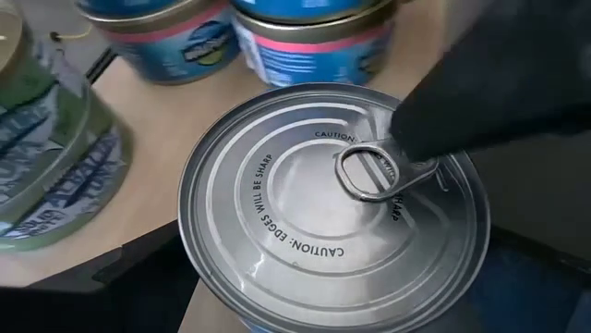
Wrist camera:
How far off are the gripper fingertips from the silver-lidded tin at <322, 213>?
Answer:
Approximately 3.1 cm.
